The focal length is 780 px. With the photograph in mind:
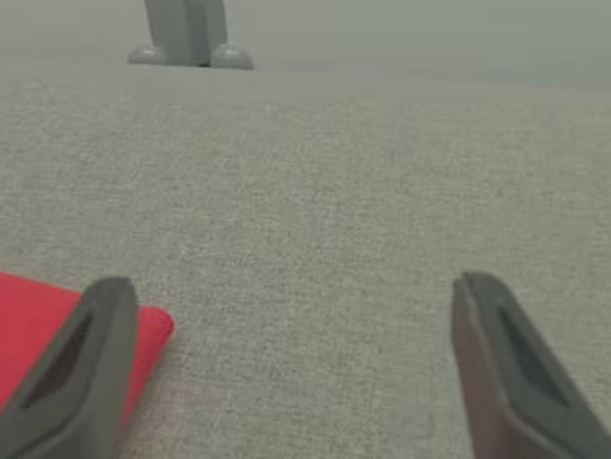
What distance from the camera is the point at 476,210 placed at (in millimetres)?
302

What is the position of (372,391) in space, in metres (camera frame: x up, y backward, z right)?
(-0.046, -0.230, 0.019)

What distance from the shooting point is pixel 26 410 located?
0.273 ft

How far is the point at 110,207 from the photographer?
0.299m

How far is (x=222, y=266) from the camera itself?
27.3 centimetres

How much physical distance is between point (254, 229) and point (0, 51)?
56.5 cm

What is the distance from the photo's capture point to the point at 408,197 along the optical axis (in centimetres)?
30.8

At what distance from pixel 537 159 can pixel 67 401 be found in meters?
0.283

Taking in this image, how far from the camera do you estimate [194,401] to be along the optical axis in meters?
0.227

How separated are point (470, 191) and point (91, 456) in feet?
0.811

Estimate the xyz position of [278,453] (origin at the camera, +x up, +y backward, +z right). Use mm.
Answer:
(-59, -214, -8)

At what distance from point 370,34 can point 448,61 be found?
2.81 inches

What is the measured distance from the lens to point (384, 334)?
24.8 centimetres

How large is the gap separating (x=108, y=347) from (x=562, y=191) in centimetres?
25.5

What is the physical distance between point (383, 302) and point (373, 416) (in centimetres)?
4.6

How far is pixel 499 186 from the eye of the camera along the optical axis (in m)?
0.316

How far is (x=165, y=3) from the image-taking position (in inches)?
27.27

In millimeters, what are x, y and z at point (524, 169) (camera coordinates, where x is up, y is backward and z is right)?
(25, -328, 90)
